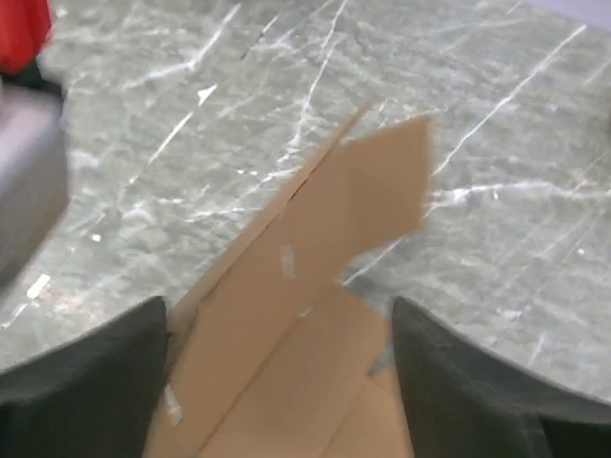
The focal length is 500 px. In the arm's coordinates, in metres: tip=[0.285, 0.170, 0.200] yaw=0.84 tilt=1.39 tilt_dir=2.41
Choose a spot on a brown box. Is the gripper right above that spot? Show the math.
Brown box: pixel (295, 438)
Going straight down, the gripper lands at: (280, 425)
Offset right in the image ≈ 0.009 m
Offset up in the image ≈ -0.008 m
Image right, in the arm's axes = (cos(yaw), sin(yaw)) = (cos(0.84), sin(0.84)) = (0.667, 0.745)
Image up, in the arm's axes = (-sin(yaw), cos(yaw)) = (-0.745, 0.667)
Move = offset right × image right + offset up × image up = 0.009 × (0.667, 0.745) + (-0.008) × (-0.745, 0.667) = (0.012, 0.001) m
Target = tip + move = (0.285, 0.170) + (0.012, 0.001) = (0.297, 0.171) m
Length of the move = √(0.012² + 0.001²) = 0.012 m
Lined up (within 0.02 m)? 0.012 < 0.02, so yes
